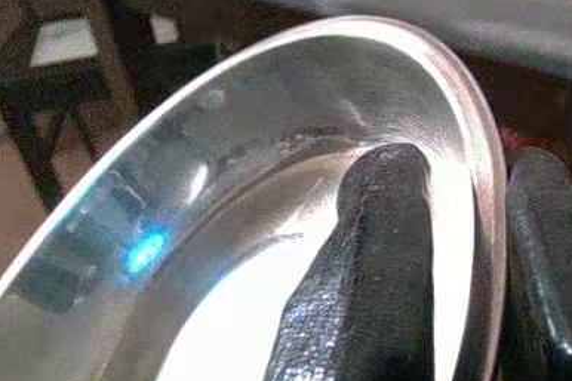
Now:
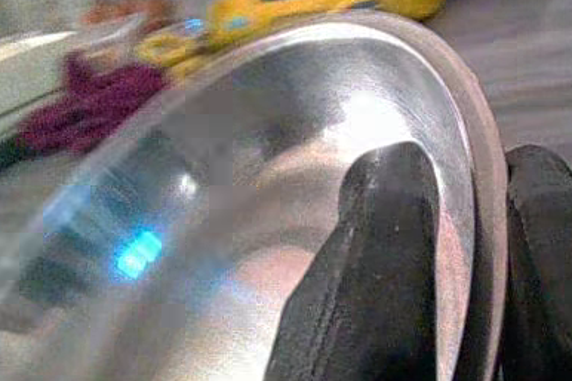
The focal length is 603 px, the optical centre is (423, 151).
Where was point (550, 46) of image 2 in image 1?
out of view
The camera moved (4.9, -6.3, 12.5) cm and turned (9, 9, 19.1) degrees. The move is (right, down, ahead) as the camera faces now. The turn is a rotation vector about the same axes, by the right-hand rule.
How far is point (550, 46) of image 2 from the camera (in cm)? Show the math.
Match in image 1: out of view, so can't triangulate
Depth ≈ 43.2 cm
